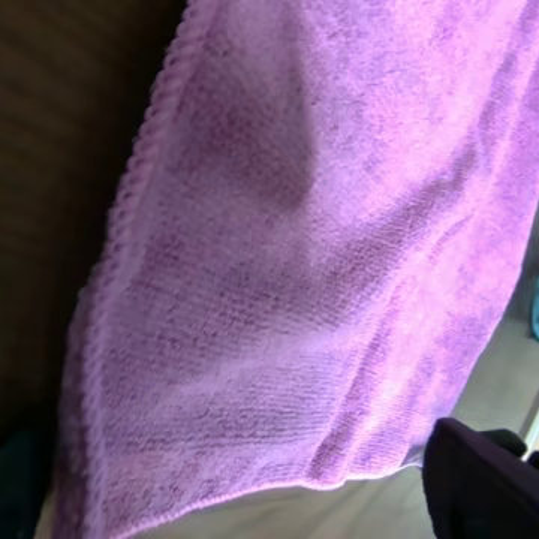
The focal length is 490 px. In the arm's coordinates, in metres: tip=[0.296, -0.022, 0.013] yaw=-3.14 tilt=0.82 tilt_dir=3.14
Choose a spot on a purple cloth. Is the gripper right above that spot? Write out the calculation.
Purple cloth: pixel (358, 120)
Going straight down, the gripper lands at: (152, 388)
Offset right in the picture: about 0.077 m
Offset up in the picture: about 0.050 m
Picture right, in the arm's axes = (cos(yaw), sin(yaw)) = (cos(-3.14), sin(-3.14)) = (-1.000, -0.002)
Picture up, in the arm's axes = (-sin(yaw), cos(yaw)) = (0.002, -1.000)
Move = offset right * picture right + offset up * picture up = 0.077 * (-1.000, -0.002) + 0.050 * (0.002, -1.000) = (-0.077, -0.050) m
Target = tip + move = (0.296, -0.022) + (-0.077, -0.050) = (0.219, -0.072) m
Length of the move = sqrt((-0.077)^2 + (-0.050)^2) = 0.092 m
Lined up (within 0.02 m)? 0.092 >= 0.02, so no
